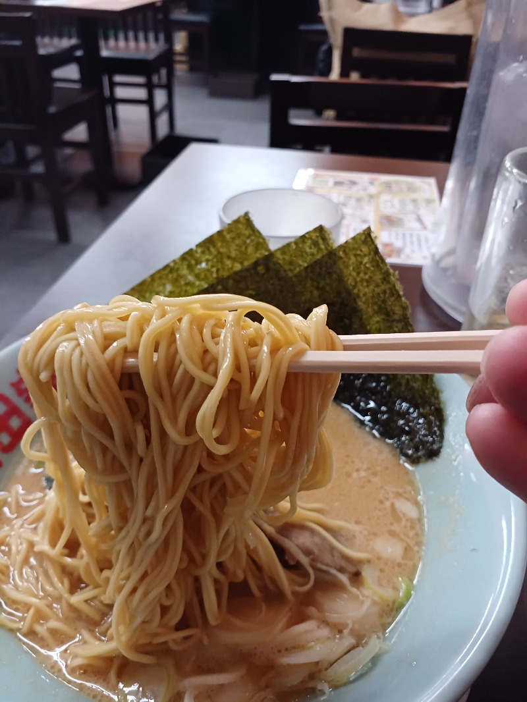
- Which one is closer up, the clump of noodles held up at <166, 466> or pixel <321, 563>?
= clump of noodles held up at <166, 466>
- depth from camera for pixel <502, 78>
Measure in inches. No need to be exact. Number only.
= 15
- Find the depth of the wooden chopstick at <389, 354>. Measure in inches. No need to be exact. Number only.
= 11
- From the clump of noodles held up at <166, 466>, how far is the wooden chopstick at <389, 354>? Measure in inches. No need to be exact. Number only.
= 3
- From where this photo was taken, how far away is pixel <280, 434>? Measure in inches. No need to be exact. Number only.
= 12
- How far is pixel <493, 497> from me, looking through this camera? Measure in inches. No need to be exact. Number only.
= 13
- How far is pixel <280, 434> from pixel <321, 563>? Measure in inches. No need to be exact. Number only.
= 3
